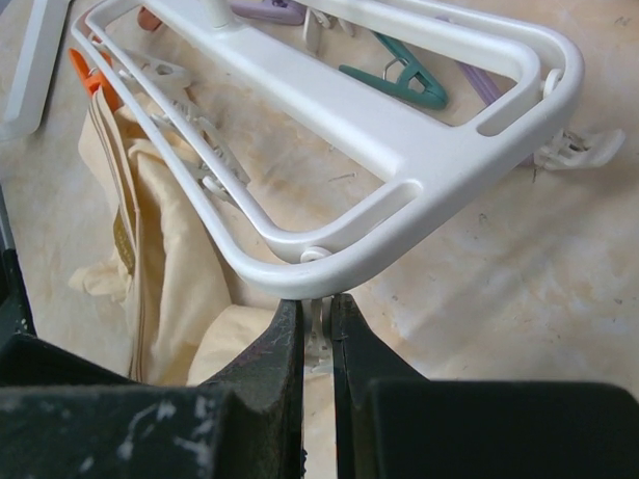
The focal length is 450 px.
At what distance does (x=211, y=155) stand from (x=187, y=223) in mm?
115

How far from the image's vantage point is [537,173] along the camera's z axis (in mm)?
209

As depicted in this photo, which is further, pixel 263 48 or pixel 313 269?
pixel 263 48

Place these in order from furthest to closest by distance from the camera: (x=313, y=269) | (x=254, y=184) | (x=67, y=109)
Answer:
(x=67, y=109)
(x=254, y=184)
(x=313, y=269)

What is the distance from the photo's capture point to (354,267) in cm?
12.0

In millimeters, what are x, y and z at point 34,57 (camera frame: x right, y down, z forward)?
(-278, -178, 447)

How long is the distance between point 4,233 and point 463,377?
1.448 ft

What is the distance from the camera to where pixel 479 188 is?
5.00 inches

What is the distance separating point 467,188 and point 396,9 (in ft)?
0.356

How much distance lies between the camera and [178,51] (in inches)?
14.46

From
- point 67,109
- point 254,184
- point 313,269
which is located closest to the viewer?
point 313,269

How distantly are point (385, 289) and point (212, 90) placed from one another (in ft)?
0.668

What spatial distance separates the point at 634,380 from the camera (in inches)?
6.85

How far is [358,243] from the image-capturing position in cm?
12.2

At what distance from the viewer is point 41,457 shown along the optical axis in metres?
0.031

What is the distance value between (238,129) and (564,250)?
0.219 m

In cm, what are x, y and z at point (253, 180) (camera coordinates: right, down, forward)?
(-4.3, -3.9, 29.8)

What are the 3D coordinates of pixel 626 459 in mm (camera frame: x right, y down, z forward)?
(21, 15, 30)

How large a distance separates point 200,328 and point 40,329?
197 millimetres

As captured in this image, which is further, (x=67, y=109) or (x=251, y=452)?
(x=67, y=109)

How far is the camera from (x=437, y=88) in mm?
236

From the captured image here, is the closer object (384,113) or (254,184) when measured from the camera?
(384,113)

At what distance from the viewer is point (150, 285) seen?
11.08 inches
